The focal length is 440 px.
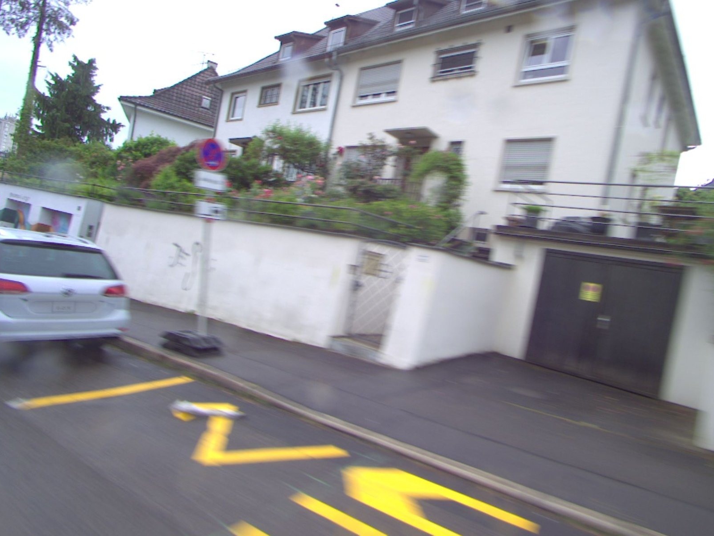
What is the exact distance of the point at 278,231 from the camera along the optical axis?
341 inches

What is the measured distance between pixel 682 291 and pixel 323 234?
598 cm

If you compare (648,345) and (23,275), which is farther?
(648,345)

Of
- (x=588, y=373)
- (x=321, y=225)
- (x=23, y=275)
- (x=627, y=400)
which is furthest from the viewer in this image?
(x=321, y=225)

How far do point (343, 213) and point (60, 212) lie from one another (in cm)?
1143

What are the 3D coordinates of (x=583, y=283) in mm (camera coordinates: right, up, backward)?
(4025, -263, -7564)

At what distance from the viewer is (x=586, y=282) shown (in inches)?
298

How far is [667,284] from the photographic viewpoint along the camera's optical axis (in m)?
6.78

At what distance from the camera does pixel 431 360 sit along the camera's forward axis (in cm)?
681

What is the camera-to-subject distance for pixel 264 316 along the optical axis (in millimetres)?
8470

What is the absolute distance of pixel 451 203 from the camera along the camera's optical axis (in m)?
11.2

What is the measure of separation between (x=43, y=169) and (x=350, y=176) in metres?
12.2

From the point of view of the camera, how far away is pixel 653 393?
6.70 meters

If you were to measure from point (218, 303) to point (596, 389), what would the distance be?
722cm

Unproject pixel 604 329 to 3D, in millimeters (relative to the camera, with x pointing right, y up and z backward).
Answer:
(4262, -1014, -7297)

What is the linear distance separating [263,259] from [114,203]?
25.5ft

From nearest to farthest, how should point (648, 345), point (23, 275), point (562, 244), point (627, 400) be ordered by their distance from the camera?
point (23, 275), point (627, 400), point (648, 345), point (562, 244)

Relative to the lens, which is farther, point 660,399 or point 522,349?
point 522,349

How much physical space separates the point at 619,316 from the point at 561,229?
1.90 meters

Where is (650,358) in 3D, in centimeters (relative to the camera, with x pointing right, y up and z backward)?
(476, -141, -680)

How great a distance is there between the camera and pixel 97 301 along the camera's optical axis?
536cm

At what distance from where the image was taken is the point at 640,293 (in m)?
7.03

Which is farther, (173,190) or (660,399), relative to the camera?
(173,190)
